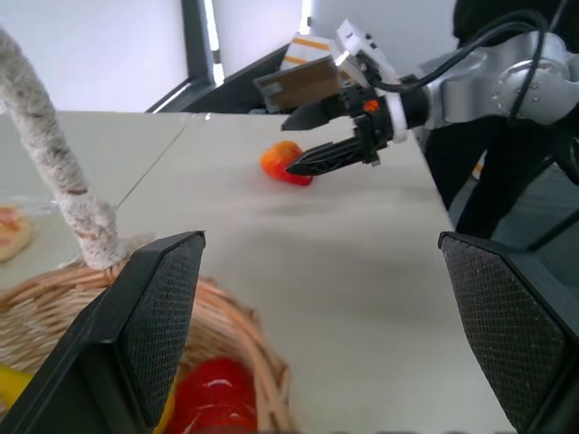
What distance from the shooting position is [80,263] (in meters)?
0.228

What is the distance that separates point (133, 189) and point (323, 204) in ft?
0.789

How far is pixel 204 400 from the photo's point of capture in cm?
18.6

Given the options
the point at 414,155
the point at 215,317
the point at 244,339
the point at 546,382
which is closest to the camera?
the point at 546,382

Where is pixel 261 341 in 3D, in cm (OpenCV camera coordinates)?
(-1.2, 5.2, 15.3)

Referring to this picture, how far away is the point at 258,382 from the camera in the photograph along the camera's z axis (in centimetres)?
13.5

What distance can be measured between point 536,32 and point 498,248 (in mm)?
301

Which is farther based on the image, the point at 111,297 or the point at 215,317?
the point at 215,317

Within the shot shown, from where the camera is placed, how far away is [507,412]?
0.073m

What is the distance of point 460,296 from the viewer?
0.093 m

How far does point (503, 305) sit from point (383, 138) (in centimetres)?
26.6

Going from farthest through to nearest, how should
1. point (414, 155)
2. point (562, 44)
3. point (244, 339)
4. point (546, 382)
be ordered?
point (414, 155) → point (562, 44) → point (244, 339) → point (546, 382)

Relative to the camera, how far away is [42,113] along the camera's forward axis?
0.432ft

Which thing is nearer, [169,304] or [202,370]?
[169,304]

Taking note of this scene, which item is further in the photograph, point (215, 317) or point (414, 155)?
point (414, 155)

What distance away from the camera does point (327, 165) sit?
1.113 ft

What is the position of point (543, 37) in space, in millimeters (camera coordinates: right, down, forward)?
(194, -139, 271)

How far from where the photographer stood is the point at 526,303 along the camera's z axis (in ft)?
0.217

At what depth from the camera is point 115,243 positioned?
0.184 metres

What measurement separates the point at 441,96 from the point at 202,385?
0.301 metres

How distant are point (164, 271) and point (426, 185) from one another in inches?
16.56

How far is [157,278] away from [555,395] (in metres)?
0.075

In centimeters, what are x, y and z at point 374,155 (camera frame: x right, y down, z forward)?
(7.8, -5.8, 32.9)
